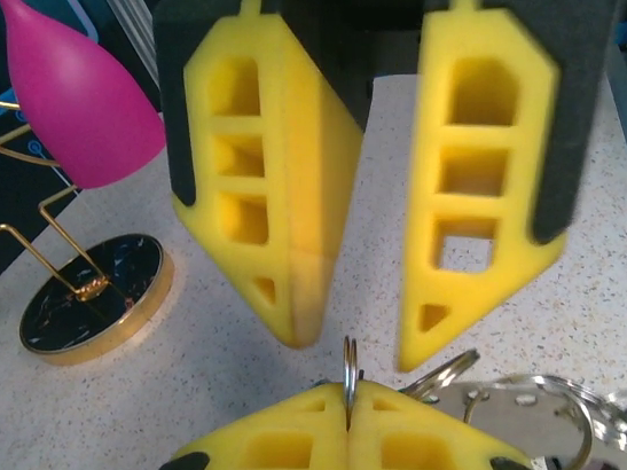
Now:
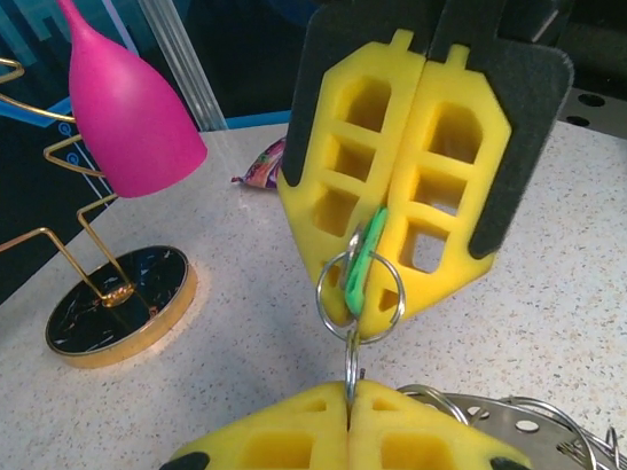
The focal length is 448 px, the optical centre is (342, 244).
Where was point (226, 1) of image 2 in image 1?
out of view
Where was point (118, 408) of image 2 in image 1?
[100, 405]
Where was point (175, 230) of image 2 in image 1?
[149, 216]
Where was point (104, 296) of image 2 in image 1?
[78, 290]
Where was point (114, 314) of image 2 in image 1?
[90, 308]
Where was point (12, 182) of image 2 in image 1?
out of view
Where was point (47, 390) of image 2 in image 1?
[26, 390]
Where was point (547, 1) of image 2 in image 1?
moved
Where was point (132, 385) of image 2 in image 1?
[112, 380]
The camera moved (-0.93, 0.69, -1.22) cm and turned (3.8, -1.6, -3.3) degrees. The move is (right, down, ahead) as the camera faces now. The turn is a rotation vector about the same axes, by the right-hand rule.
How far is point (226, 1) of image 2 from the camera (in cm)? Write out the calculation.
In image 1: out of view, so can't triangulate
Depth ≈ 71.3 cm
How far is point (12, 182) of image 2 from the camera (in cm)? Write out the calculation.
In image 1: out of view, so can't triangulate
Depth ≈ 56.9 cm
